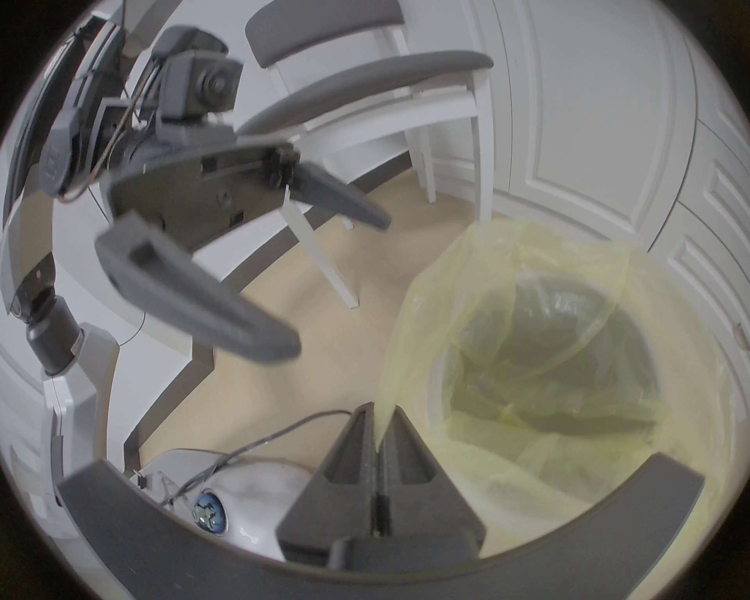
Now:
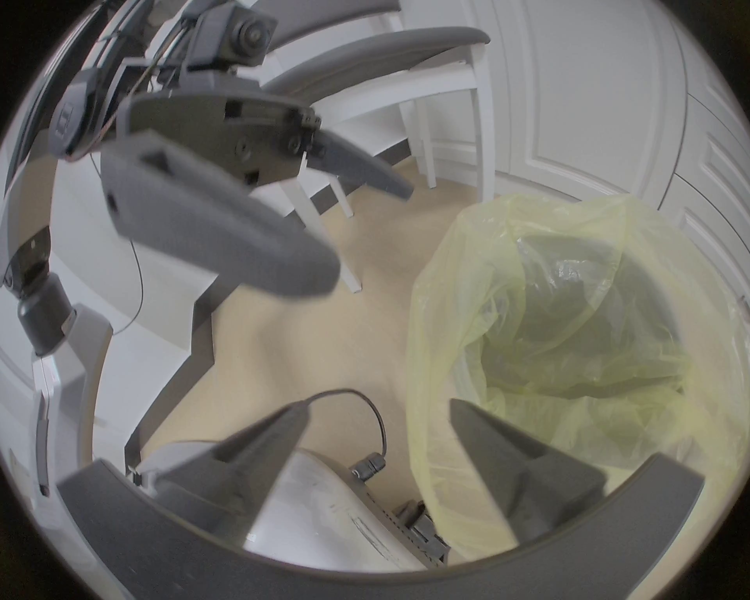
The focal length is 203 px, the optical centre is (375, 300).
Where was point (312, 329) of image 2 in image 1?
[310, 342]
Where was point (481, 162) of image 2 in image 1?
[479, 184]
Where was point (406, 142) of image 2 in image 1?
[407, 154]
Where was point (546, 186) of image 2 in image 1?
[545, 207]
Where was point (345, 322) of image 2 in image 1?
[342, 337]
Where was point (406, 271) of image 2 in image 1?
[402, 289]
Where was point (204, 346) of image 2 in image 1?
[204, 352]
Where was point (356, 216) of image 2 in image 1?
[356, 229]
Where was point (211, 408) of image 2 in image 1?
[211, 413]
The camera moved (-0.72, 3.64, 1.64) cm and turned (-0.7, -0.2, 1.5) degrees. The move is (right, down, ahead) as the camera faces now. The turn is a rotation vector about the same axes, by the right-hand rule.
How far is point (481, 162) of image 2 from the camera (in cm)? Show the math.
Match in image 1: (479, 184)
Lens distortion: too large to triangulate
Estimated depth ≈ 28.9 cm
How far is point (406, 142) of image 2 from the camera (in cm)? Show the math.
Match in image 1: (407, 154)
Lens distortion: too large to triangulate
Estimated depth ≈ 84.1 cm
